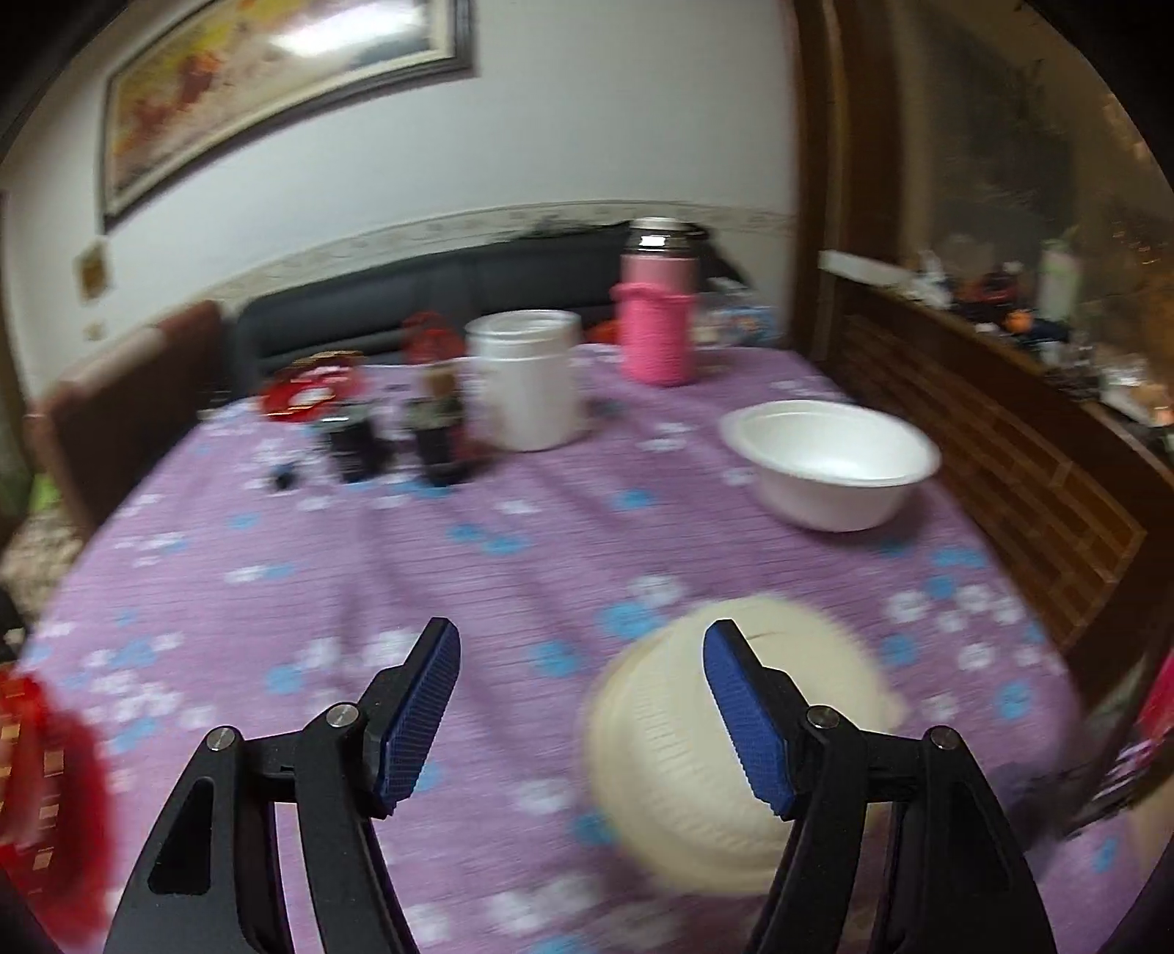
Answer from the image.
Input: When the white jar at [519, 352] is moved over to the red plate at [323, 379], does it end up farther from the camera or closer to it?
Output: Farther
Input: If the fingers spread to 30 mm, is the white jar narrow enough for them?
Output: No
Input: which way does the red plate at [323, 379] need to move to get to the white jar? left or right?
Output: Right
